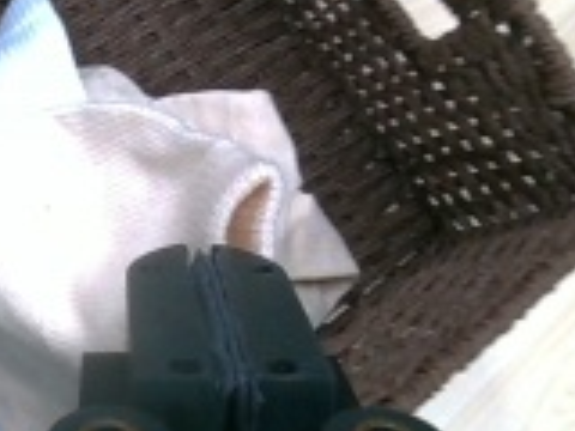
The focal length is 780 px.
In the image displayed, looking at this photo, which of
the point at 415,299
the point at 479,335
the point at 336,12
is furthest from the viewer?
the point at 336,12

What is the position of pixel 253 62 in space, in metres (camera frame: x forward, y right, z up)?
(0.389, -0.018, 0.074)

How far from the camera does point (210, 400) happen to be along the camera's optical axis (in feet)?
0.260

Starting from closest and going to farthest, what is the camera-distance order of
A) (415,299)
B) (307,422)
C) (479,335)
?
(307,422), (479,335), (415,299)

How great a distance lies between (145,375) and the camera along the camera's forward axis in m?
0.079

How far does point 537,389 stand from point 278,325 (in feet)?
1.209

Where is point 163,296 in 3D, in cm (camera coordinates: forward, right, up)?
(9.8, -1.6, -1.0)

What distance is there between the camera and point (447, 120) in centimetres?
36.4

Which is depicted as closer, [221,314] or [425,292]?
[221,314]

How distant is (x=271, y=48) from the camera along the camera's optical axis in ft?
1.301

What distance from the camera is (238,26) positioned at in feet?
1.284

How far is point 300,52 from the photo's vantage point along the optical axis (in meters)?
0.403

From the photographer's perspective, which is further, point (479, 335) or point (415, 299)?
point (415, 299)

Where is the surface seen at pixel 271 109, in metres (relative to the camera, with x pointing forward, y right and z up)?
(0.352, -0.009, 0.046)

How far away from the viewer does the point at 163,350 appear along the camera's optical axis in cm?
8.4

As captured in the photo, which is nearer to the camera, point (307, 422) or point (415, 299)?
point (307, 422)

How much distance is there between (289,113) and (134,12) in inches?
3.49

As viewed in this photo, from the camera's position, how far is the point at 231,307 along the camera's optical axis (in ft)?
0.316

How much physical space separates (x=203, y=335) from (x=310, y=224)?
0.265 m

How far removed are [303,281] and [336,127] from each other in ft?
0.300

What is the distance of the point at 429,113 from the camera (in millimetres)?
369

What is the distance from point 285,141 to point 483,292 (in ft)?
0.347
